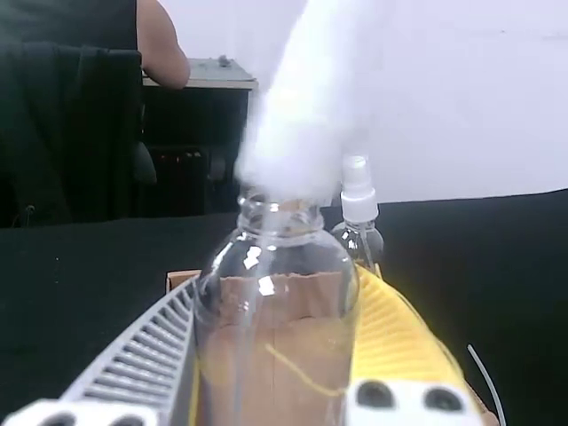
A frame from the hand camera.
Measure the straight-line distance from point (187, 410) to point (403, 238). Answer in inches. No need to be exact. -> 18 in.
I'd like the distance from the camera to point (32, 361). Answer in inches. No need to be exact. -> 11 in.
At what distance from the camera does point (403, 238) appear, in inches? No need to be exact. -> 20 in.
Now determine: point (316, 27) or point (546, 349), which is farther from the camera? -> Point (546, 349).
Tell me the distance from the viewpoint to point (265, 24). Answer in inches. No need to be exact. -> 62 in.
